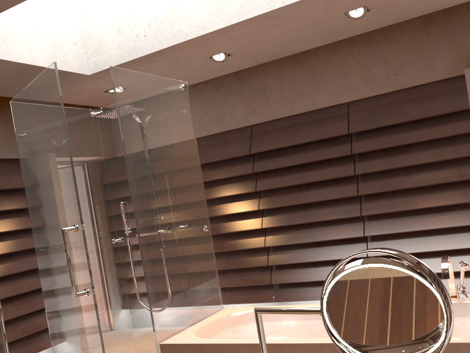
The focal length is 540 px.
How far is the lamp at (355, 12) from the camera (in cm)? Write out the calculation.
Edge pixels: (346, 16), (369, 9)
True span ≈ 17.3 cm
Span in pixels = sqrt((369 - 346)^2 + (16 - 9)^2) = 24 px
Depth = focal length * true span / span in pixels = 540 * 17.3 / 24 = 389.2 cm
